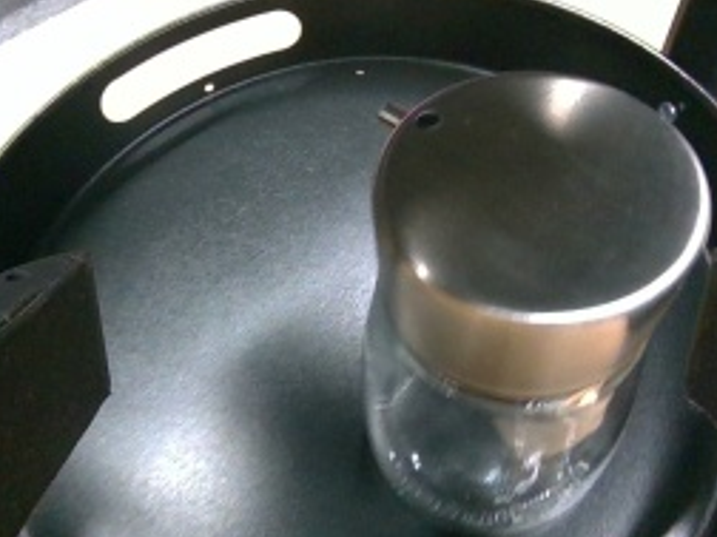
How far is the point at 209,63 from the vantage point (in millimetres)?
289

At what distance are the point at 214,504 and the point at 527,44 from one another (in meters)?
0.20

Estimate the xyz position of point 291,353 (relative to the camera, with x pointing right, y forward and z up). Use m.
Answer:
(-0.022, 0.202, -0.028)

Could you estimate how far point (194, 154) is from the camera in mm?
255

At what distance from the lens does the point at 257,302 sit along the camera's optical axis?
21.4 cm

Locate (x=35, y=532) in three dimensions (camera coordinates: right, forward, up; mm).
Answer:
(-95, 178, -78)

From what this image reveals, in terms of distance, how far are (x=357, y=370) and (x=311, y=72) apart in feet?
0.47

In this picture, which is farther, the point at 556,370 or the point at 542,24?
the point at 542,24

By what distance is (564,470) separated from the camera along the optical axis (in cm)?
13.9

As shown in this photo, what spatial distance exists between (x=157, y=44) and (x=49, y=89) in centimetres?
8.8

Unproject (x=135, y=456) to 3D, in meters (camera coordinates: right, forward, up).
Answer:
(-0.069, 0.188, -0.058)

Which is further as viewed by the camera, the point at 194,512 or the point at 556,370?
the point at 194,512

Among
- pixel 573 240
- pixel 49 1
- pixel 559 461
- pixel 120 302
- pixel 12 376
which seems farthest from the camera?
pixel 49 1

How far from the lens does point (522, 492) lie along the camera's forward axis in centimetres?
14.4

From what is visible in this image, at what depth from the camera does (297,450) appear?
0.18 m

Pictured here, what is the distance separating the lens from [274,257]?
0.734ft

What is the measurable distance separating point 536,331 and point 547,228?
0.02m

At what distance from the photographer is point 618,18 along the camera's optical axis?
280mm

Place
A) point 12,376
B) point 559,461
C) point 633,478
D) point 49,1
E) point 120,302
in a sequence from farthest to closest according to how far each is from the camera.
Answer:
point 49,1
point 120,302
point 633,478
point 559,461
point 12,376

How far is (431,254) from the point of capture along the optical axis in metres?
0.09

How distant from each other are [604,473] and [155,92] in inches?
9.41

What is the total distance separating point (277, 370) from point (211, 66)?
0.16 m

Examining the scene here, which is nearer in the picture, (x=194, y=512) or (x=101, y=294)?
(x=194, y=512)
